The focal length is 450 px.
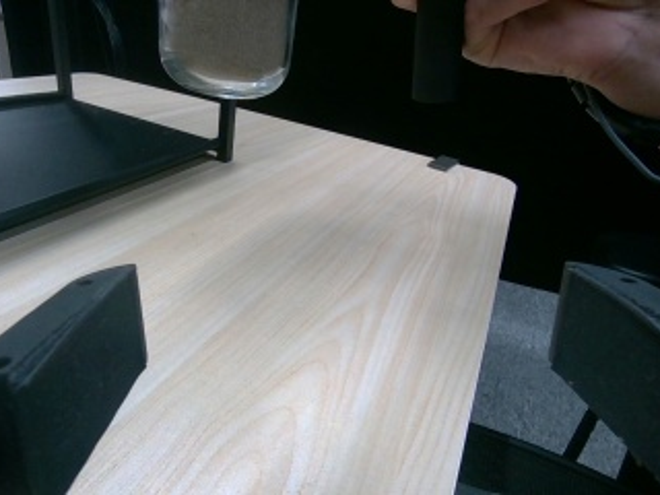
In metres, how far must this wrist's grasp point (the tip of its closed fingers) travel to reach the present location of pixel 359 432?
0.059

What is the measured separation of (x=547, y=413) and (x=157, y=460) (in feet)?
3.605

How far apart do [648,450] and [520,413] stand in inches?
42.24

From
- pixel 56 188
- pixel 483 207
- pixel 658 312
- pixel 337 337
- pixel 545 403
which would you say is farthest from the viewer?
pixel 545 403

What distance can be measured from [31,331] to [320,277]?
164 millimetres

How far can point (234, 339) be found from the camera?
17.1cm

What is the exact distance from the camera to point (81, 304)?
71mm

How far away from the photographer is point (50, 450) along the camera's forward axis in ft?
0.197

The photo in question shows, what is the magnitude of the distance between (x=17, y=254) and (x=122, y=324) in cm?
15.7

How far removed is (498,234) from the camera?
0.306m

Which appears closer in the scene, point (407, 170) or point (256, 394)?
point (256, 394)

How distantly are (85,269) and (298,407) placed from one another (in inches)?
4.64

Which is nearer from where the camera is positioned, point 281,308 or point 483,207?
point 281,308

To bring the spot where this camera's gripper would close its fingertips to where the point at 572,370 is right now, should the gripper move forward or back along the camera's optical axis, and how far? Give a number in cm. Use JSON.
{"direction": "back", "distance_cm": 2.7}

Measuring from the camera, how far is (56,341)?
62mm

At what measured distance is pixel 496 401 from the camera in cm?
103.5

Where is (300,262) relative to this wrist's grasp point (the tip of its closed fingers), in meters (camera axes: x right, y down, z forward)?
(-0.021, 0.000, 0.118)

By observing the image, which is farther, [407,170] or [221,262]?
[407,170]

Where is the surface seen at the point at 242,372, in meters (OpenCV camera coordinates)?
(-0.031, 0.044, 0.157)

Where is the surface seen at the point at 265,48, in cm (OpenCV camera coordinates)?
(-2.7, -8.4, 18.7)

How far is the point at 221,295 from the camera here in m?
0.195

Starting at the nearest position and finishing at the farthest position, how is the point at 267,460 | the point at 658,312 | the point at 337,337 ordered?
1. the point at 658,312
2. the point at 267,460
3. the point at 337,337

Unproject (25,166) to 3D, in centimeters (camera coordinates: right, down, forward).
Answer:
(-19.1, -5.1, 27.1)

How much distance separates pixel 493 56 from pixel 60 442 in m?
0.256

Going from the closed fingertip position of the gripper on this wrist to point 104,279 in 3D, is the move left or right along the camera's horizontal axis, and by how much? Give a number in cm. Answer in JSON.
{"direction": "left", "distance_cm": 4.6}

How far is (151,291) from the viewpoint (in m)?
0.189

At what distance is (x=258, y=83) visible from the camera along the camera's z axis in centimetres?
19.4
